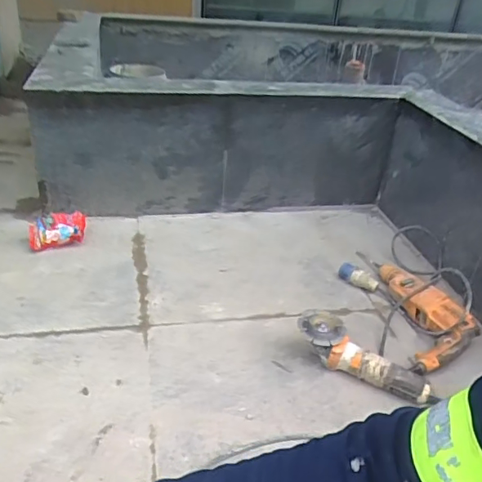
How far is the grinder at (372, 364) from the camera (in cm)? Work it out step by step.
Endpoints: (299, 316), (423, 404)
Real span ≈ 32.7 cm
Span in pixels = √((423 − 299)² + (404 − 316)²) = 152 px
Focal length ≈ 500 px
Distance from the camera = focal length × real span / span in pixels = 500 × 32.7 / 152 = 107.6 cm
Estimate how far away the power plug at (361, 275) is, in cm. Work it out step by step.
Endpoints: (339, 267), (378, 288)
Real span ≈ 12.2 cm
Span in pixels = √((378 − 339)² + (288 − 267)²) = 44 px
Distance from the camera = focal length × real span / span in pixels = 500 × 12.2 / 44 = 138.6 cm
